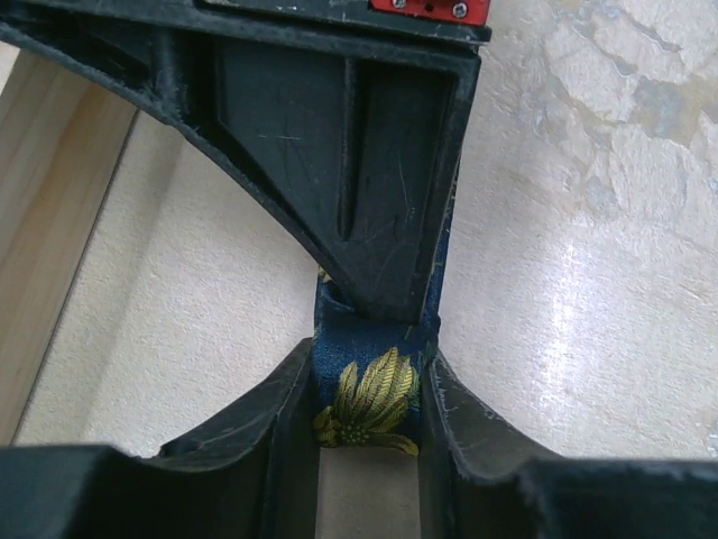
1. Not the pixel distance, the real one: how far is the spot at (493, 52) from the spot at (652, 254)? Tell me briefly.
~0.094 m
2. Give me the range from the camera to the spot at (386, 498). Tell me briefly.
0.145 m from the camera.
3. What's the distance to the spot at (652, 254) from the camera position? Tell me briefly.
Estimated at 0.160 m.
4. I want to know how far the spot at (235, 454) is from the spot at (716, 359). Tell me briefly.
roughly 0.158 m
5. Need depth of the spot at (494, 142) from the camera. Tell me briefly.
I'd estimate 0.171 m.
